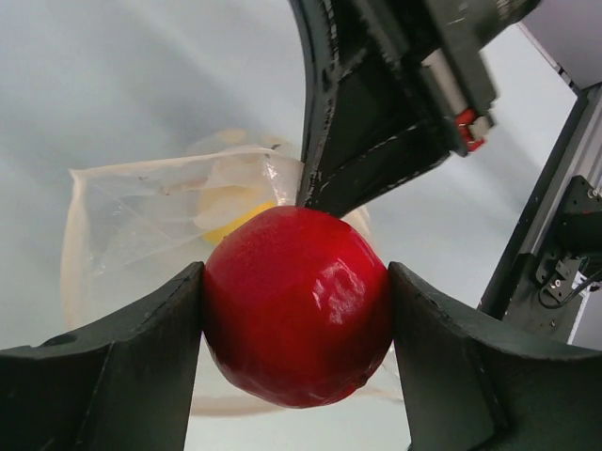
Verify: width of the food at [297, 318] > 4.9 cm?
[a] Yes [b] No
a
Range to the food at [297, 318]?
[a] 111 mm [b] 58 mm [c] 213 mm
a
